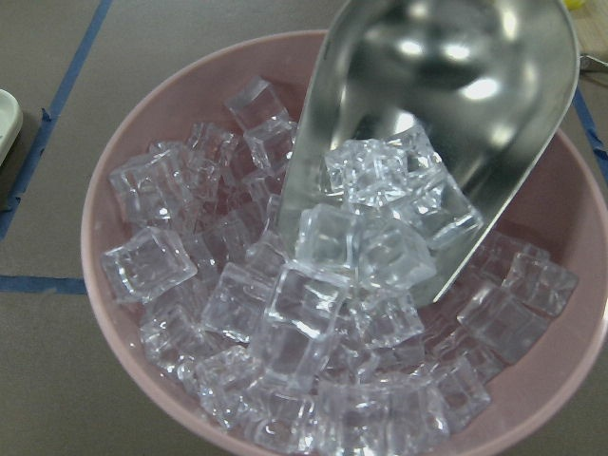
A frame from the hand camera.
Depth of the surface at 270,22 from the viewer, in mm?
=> Its depth is about 389 millimeters.
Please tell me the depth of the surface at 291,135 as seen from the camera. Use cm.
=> 22.5 centimeters from the camera.
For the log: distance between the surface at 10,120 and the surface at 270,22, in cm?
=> Somewhere around 22.0 centimeters.
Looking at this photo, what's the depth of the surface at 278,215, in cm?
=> It's about 20.7 centimeters away.
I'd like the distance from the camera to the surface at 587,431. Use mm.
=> It's roughly 223 millimeters from the lens.
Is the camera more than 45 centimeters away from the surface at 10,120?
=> no
